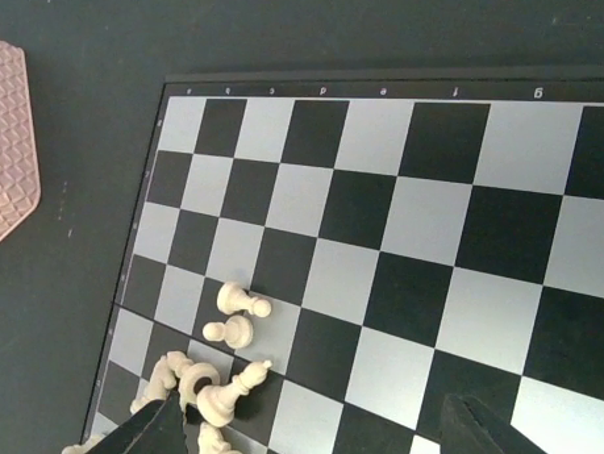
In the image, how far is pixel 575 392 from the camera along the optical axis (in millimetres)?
163

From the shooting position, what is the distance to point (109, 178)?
357mm

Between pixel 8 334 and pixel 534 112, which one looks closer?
pixel 534 112

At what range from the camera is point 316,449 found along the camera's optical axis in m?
0.211

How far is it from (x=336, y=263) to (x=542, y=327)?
0.278 ft

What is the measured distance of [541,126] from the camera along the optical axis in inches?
7.24

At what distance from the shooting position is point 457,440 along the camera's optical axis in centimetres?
8.3

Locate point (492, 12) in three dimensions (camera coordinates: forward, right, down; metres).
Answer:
(0.218, 0.080, -0.089)

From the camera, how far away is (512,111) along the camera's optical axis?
191mm

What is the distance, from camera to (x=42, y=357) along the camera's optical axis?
0.369 m

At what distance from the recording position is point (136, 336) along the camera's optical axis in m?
0.289

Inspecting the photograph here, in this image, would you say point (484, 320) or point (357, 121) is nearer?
point (484, 320)

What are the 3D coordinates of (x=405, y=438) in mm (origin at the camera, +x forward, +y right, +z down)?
(191, 39, 80)

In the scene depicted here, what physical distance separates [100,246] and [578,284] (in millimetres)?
292

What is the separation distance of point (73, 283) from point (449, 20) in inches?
11.58

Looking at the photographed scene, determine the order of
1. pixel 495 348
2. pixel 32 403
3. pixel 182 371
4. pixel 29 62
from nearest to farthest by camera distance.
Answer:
pixel 495 348
pixel 182 371
pixel 32 403
pixel 29 62

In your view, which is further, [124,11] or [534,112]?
[124,11]

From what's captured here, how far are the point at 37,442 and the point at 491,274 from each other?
0.337m

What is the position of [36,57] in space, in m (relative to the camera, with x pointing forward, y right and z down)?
(0.455, -0.235, -0.150)

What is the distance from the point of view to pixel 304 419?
0.217 m

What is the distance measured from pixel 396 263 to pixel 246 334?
0.079 metres

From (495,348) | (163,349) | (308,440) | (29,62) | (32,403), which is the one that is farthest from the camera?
(29,62)
